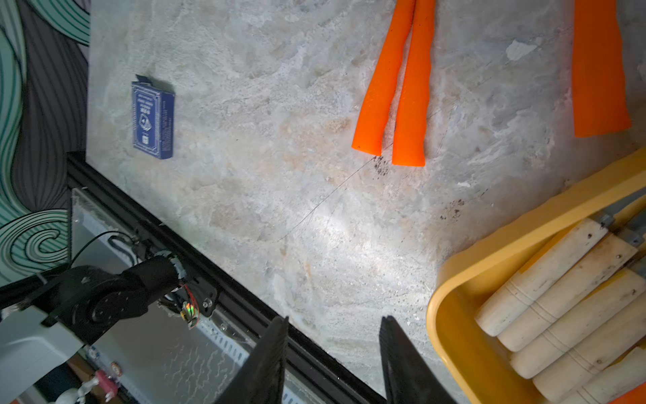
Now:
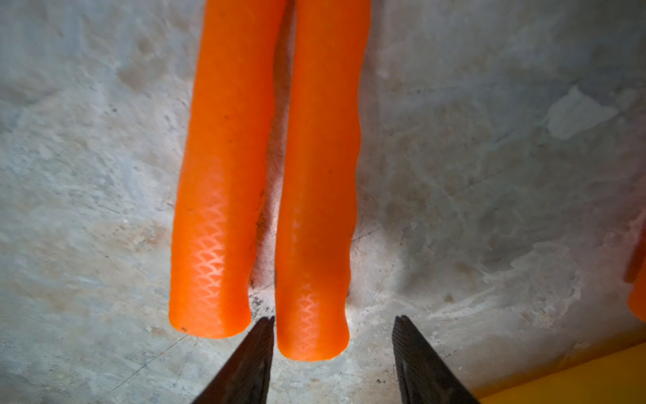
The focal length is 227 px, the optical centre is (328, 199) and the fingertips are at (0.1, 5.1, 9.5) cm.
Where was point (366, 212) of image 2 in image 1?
[433, 103]
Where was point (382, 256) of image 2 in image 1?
[441, 125]
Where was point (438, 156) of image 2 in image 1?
[463, 74]
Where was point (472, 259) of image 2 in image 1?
[486, 123]
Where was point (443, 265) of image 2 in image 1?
[471, 128]
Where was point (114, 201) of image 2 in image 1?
[335, 109]
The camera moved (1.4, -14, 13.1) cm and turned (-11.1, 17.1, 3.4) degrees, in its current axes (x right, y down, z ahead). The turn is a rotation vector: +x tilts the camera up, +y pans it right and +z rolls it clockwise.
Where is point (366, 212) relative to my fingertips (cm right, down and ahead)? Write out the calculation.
Match in image 1: (433, 103)
Lens distortion: small, but non-square pixels can throw off triangulation
Estimated depth ~ 8.9 cm
Right of the camera = (x - centre x) * depth / focal length = (366 - 328) * 8.9 / 227 = 1.5 cm
Down from the camera = (y - centre y) * depth / focal length = (212 - 199) * 8.9 / 227 = 0.5 cm
From the fingertips = (right, down, depth) - fingertips = (1.5, 0.5, 8.9) - (0.1, 5.1, 9.5) = (1.4, -4.6, -0.6) cm
If I closed now, would that point be between the fingertips? no
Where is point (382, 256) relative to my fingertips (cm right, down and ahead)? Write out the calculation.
Match in image 1: (441, 125)
Lens distortion: small, but non-square pixels can throw off triangulation
Estimated depth ~ 9.8 cm
Right of the camera ~ 2.3 cm
Down from the camera ~ 2.3 cm
From the fingertips = (right, down, depth) - fingertips = (2.3, 2.3, 9.8) - (0.1, 5.1, 9.5) = (2.2, -2.8, 0.3) cm
If I closed now, would that point be between the fingertips? no
